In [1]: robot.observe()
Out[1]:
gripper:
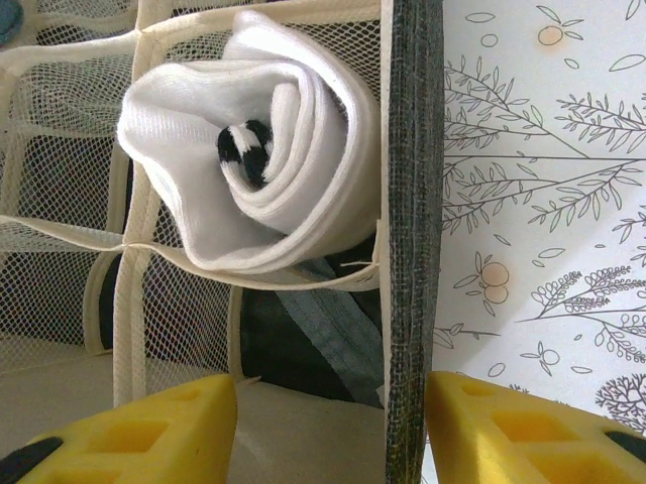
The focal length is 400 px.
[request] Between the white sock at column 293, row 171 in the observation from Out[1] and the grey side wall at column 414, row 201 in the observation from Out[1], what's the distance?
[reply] 3.2 centimeters
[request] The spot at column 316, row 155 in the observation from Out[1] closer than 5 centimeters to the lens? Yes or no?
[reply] no
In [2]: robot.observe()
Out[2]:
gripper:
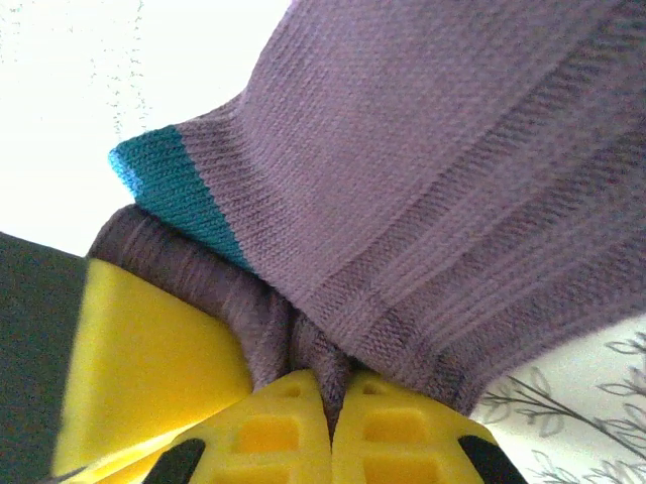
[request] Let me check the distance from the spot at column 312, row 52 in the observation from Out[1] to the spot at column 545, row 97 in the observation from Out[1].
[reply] 11.2 centimeters
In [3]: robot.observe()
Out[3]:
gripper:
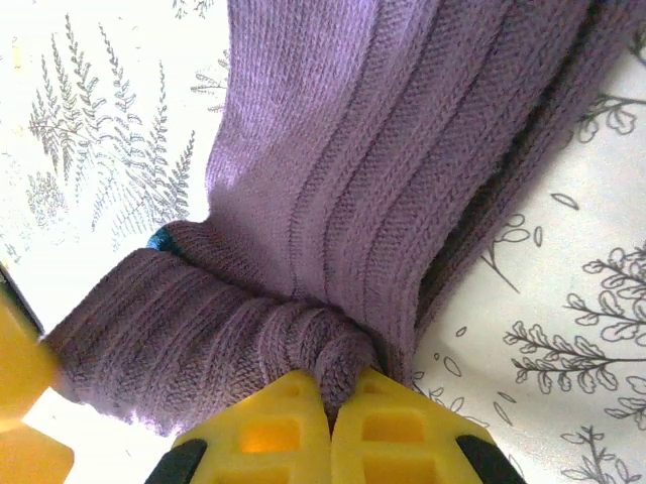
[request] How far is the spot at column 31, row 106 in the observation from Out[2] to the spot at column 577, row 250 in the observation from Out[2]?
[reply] 21.1 centimeters
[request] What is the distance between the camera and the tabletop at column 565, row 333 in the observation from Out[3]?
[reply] 7.6 centimeters
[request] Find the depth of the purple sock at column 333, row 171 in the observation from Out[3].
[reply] 8.8 centimeters
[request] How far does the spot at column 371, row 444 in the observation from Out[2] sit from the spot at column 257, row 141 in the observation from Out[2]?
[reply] 6.1 centimeters
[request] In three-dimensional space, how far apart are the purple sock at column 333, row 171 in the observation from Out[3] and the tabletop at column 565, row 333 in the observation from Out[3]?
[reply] 5.7 centimeters
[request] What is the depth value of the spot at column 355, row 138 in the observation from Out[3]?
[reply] 8.3 centimeters
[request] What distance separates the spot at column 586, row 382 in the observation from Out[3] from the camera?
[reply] 7.5 centimeters
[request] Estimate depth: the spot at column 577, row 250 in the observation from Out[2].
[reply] 6.1 centimeters
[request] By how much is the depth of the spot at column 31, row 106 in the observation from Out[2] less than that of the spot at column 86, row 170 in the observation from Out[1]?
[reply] 3.5 centimeters
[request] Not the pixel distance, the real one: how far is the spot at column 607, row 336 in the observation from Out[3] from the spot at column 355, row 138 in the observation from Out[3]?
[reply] 6.1 centimeters
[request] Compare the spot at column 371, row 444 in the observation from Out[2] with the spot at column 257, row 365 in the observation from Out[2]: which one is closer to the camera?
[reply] the spot at column 371, row 444 in the observation from Out[2]
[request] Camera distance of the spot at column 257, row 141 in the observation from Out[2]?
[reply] 8.4 centimeters
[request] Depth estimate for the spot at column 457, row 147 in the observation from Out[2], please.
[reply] 6.4 centimeters
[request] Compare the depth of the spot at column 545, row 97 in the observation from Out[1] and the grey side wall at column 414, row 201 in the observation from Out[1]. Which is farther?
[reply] the spot at column 545, row 97 in the observation from Out[1]
